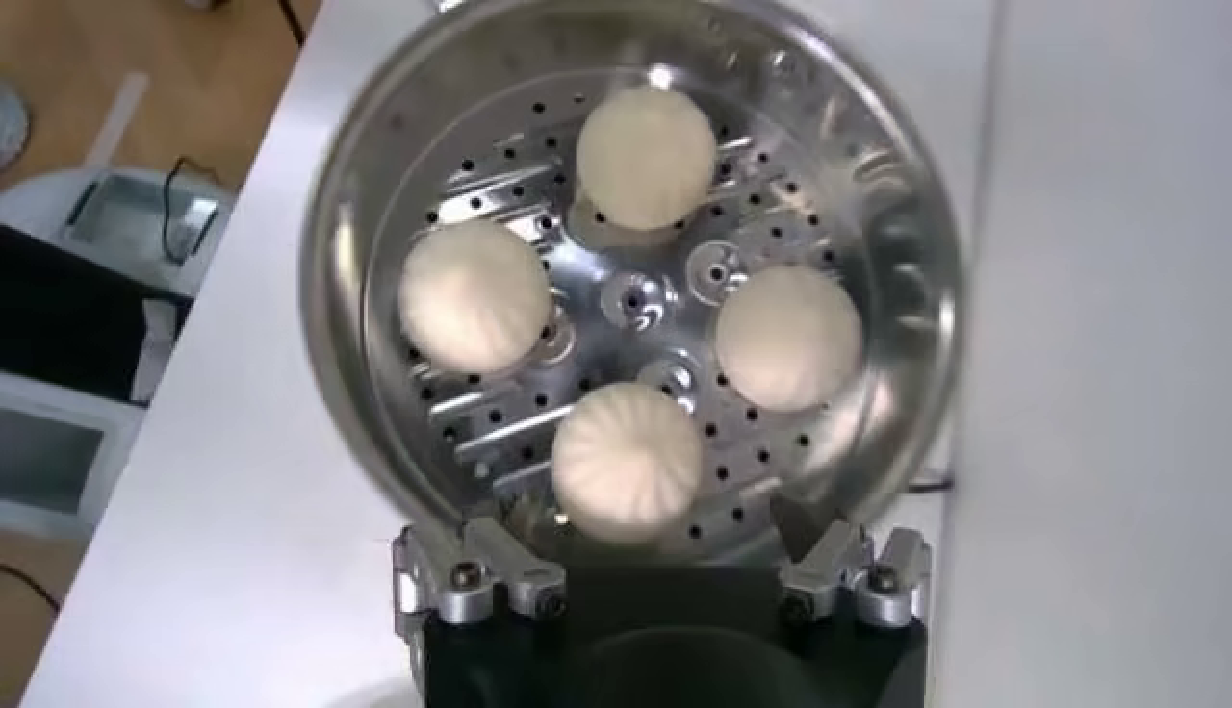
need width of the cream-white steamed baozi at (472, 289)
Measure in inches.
About 2.9 in.
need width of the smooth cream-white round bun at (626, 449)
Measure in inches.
About 2.7 in.
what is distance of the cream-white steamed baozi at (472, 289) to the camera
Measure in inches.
The depth is 11.6 in.
